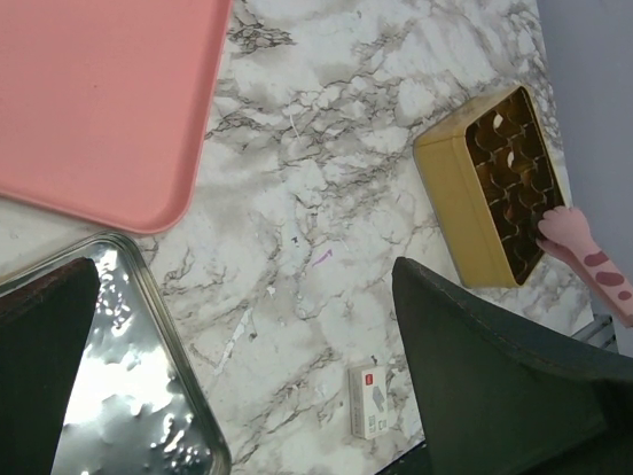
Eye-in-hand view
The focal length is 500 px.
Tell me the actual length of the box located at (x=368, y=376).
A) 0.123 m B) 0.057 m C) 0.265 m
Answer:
B
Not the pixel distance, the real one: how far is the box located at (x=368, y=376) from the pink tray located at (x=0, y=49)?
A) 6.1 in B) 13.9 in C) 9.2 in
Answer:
B
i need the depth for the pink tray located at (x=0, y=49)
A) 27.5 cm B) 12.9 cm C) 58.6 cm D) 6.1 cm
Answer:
A
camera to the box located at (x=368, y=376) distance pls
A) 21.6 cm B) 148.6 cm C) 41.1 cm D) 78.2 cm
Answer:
C
